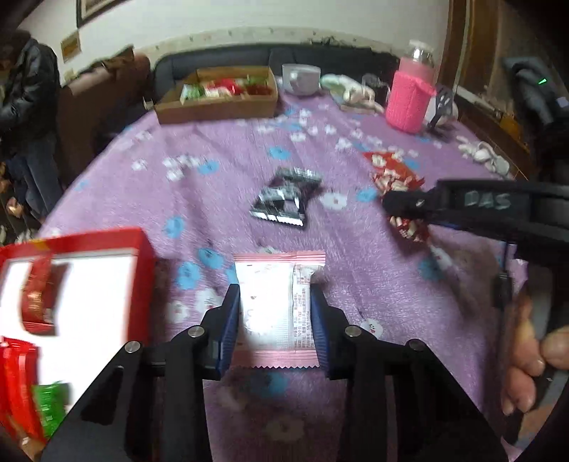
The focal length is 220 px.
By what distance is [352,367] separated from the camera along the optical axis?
61 mm

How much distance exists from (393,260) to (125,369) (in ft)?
0.603

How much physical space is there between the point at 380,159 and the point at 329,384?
23.1cm

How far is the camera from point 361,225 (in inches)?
7.12

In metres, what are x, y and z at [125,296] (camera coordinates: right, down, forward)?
(-0.104, 0.044, 0.123)

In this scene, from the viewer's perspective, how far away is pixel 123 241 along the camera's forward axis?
134 millimetres

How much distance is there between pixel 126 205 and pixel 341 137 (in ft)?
0.919

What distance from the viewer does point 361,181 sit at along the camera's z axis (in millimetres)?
217

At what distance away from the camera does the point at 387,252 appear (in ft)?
0.537

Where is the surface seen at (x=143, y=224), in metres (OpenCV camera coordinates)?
(-0.117, -0.008, 0.173)

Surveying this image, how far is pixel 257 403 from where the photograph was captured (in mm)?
96

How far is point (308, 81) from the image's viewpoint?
0.376 m

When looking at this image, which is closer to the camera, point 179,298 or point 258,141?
point 179,298

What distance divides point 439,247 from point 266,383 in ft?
0.622

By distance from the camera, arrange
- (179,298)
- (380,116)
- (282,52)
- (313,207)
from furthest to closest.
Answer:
(282,52) > (380,116) > (313,207) > (179,298)

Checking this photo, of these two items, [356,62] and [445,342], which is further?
[356,62]

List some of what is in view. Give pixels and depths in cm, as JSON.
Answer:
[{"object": "pink-and-white snack packet", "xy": [276, 302], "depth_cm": 11.6}]

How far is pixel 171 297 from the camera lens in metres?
0.133
